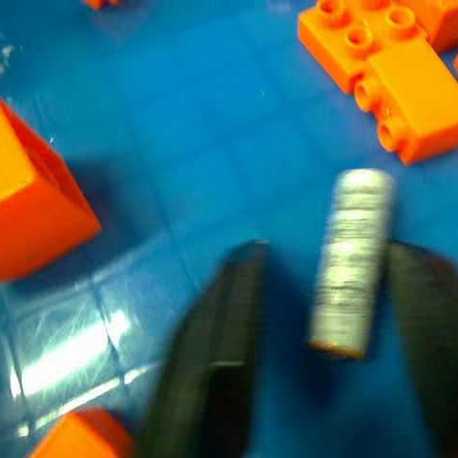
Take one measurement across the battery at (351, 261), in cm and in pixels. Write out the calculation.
Actual span: about 5.2 cm
Edge pixels: (335, 354), (368, 168)
Span in the image = sqrt((368 - 335)^2 + (354 - 168)^2) = 189 px
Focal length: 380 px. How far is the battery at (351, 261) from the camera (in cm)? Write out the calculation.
Depth = focal length * actual span / span in the image = 380 * 5.2 / 189 = 10.5 cm
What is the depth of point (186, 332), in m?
0.073
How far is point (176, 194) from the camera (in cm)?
11.9
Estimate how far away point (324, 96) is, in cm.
13.1
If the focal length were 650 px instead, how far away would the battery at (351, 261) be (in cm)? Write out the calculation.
Depth = focal length * actual span / span in the image = 650 * 5.2 / 189 = 17.9 cm
